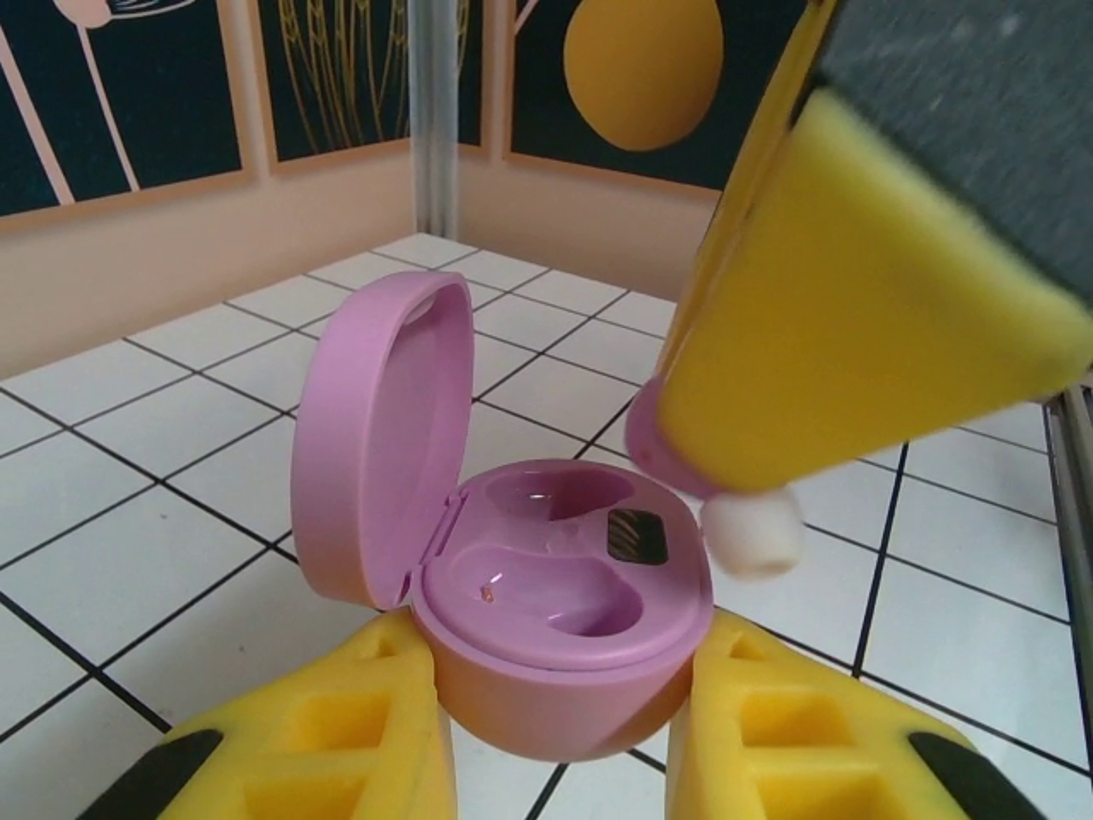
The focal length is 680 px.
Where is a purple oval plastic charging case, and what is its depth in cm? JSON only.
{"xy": [552, 576], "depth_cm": 8.9}
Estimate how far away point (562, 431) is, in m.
0.499
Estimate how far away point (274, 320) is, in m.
0.622
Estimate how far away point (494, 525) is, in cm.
10.0
